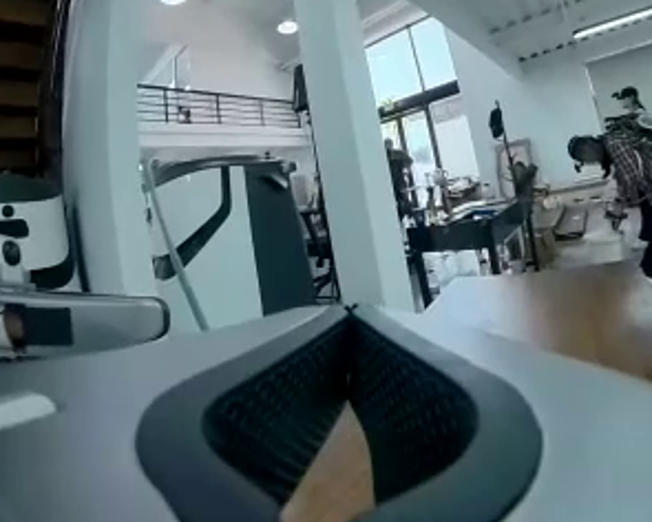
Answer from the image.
### Where along the depth axis is pixel (458, 246), counting from the camera? Answer in a sentence.
Along the camera's viewing axis, pixel (458, 246) is 1.67 meters out.

### Please tell me the depth of pixel (622, 324) as seen from the camera. Answer in a sentence.
The distance from the camera to pixel (622, 324) is 0.56 meters.

### Please tell me the depth of pixel (191, 275) as seen from the camera. Answer in a sentence.
Measured from the camera, pixel (191, 275) is 1.35 meters away.

